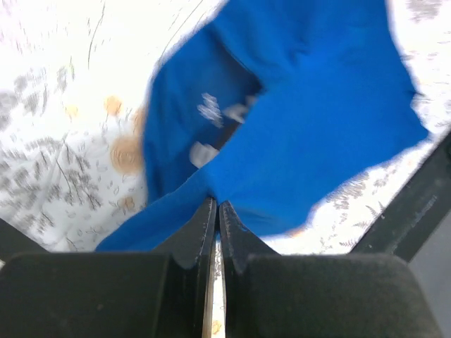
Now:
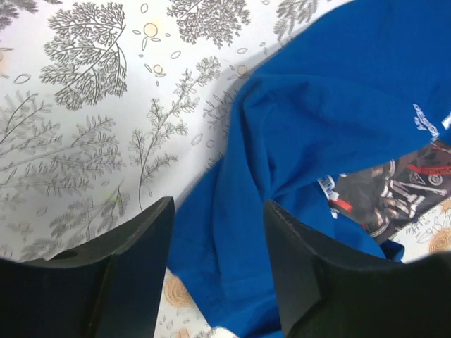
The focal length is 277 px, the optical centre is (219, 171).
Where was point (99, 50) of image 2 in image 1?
out of view
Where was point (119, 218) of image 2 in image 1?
[71, 83]
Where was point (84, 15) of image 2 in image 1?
out of view
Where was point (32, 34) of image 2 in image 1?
out of view
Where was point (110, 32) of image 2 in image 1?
out of view
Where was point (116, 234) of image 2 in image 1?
on the gripper
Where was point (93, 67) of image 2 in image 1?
out of view
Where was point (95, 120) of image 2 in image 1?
out of view
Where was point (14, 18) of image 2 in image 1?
out of view
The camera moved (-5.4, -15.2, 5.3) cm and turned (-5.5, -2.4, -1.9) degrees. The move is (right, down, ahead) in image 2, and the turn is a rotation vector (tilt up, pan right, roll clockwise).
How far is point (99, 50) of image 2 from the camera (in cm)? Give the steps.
Match in image 1: out of view, so can't triangulate
Depth by eye ~ 18.2 cm
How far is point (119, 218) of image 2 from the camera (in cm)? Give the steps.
Match in image 1: (71, 83)
Lens distortion: small
Corrected for the turn = (71, 83) rotated by (5.5, 2.4, 1.9) degrees = (84, 50)
Parallax in y = 50 - 218 = -168 px
Pixels from centre = 50 - 171 = -121 px
Depth = (focal length * move down - pixels from centre * move ahead) / parallax = (277 * (-15.2) - (-121) * 5.3) / (-168) = (-4210.4 - (-641.3)) / (-168) = -3569.1 / (-168) = 21.2 cm
